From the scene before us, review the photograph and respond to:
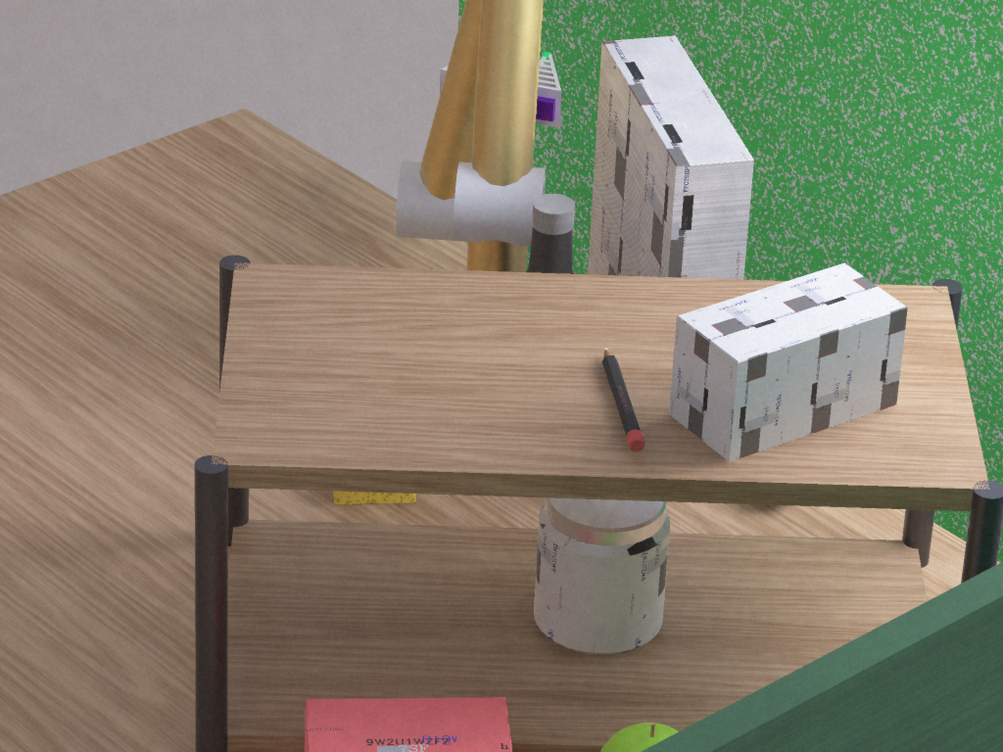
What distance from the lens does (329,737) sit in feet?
7.674

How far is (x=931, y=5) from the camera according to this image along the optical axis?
2906 mm

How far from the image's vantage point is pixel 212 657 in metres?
2.386

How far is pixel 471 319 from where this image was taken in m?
2.484

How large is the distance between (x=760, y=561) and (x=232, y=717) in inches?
16.45

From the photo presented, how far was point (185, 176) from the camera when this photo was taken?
3115 mm

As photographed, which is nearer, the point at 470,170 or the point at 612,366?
the point at 612,366

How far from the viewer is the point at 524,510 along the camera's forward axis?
2.704 m

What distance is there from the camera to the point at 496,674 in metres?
2.502

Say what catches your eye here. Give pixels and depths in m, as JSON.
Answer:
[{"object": "pencil", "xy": [623, 401], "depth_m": 2.385}, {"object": "box", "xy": [787, 361], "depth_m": 2.332}]

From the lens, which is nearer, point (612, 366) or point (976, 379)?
point (612, 366)

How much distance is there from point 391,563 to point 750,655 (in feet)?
0.880

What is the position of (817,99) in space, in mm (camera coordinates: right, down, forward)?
(262, -229, 3044)

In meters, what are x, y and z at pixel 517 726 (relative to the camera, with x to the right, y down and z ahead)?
(0.011, 0.234, 2.453)

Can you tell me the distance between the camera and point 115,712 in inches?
97.51

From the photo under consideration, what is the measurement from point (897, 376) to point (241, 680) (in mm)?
488

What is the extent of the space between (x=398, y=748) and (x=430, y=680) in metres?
0.165

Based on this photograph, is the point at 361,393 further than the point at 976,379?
No
